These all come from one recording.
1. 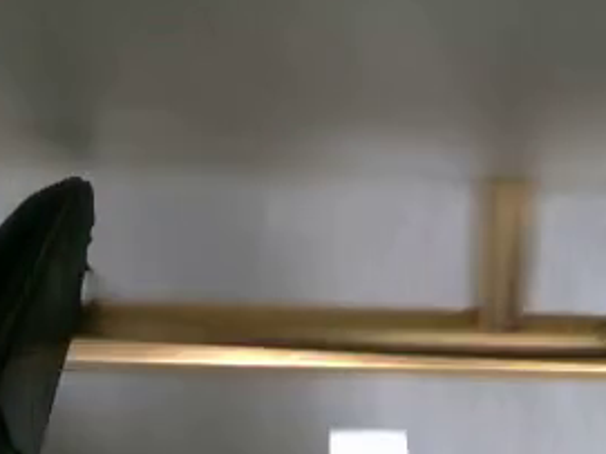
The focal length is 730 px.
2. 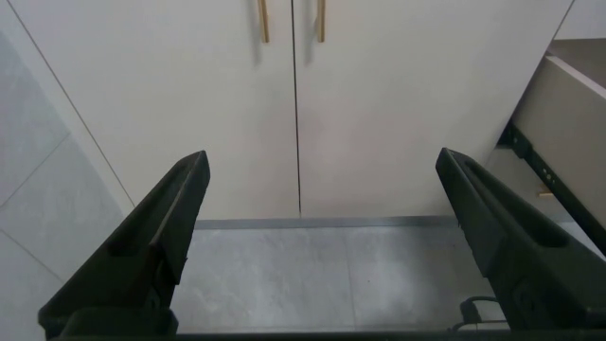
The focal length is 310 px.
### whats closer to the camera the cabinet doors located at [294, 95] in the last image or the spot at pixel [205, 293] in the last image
the cabinet doors located at [294, 95] in the last image

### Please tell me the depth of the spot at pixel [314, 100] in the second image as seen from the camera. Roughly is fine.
0.54 meters

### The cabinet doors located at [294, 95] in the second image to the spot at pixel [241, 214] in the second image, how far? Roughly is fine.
0.35 meters

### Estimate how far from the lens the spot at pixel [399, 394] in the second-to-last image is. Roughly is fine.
0.53 meters

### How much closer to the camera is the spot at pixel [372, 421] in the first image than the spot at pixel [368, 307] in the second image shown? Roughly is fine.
0.18 meters

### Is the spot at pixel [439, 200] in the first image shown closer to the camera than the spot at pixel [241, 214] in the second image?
yes

